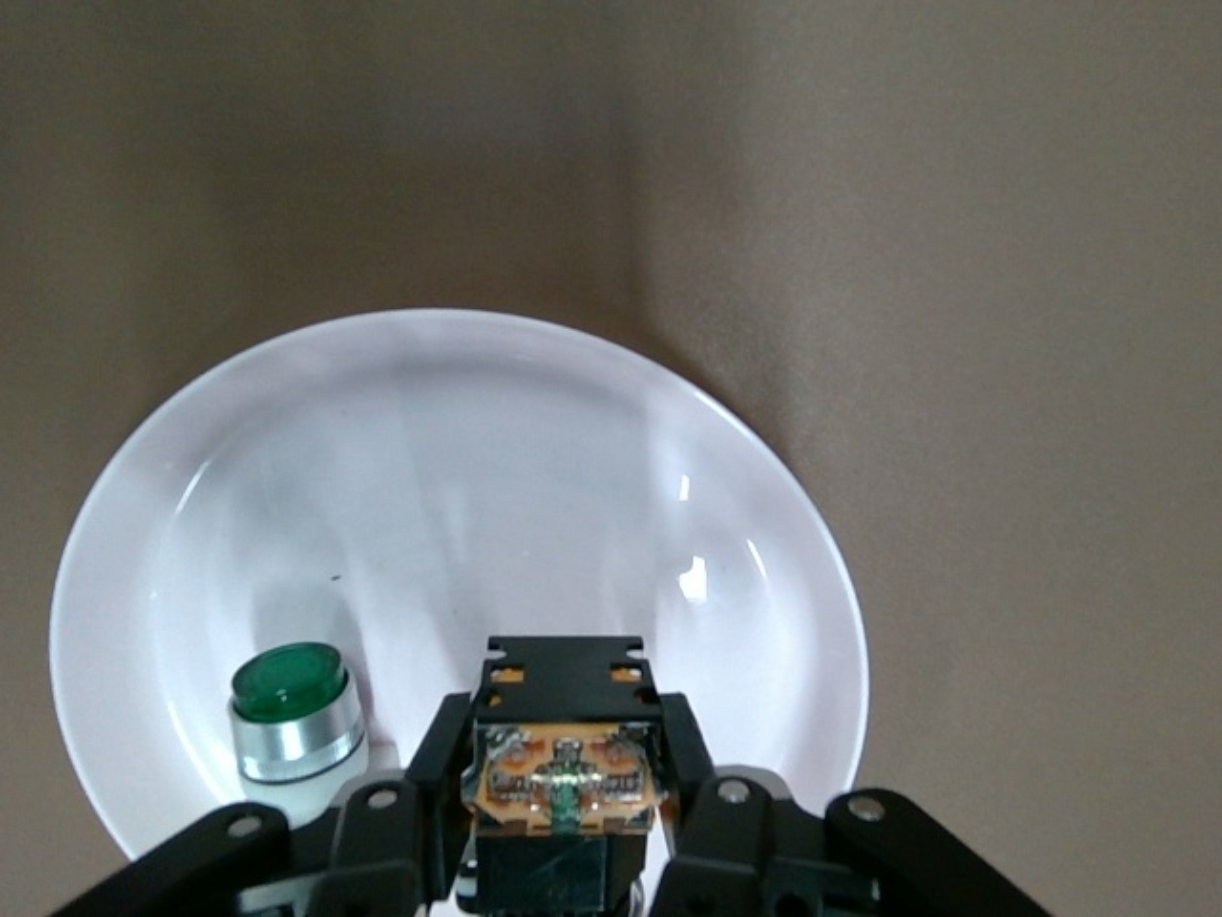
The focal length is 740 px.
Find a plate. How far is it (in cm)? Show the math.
Location: (401, 488)
Opposite edges: (54, 598), (835, 544)
Apparent size = sqrt((835 - 54)^2 + (598 - 544)^2) = 783 px
Physical size ≈ 16.9 cm
Depth = focal length * physical size / apparent size = 740 * 16.9 / 783 = 16.0 cm
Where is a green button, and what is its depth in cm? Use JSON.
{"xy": [294, 679], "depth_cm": 15.7}
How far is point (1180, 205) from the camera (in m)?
0.15
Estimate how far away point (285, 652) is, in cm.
16.3
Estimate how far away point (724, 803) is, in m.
0.11
